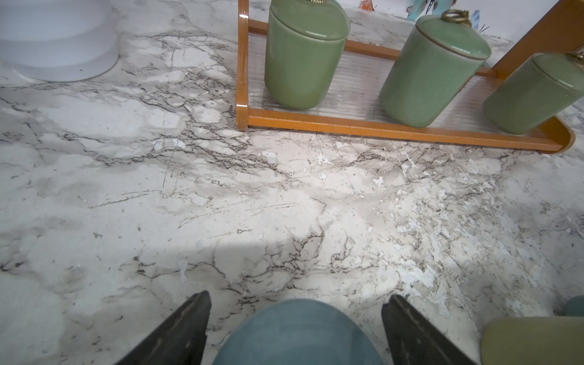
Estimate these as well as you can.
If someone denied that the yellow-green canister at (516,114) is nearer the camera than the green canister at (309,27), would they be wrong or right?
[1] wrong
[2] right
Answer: 2
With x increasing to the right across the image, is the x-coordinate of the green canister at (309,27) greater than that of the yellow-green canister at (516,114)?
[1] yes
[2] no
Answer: 2
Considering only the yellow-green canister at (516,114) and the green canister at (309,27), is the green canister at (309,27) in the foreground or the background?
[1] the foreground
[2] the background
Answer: 1
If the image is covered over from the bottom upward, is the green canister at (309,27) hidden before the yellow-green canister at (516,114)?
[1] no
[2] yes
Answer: 1
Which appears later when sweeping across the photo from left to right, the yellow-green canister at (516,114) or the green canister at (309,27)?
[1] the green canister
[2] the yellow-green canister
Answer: 2
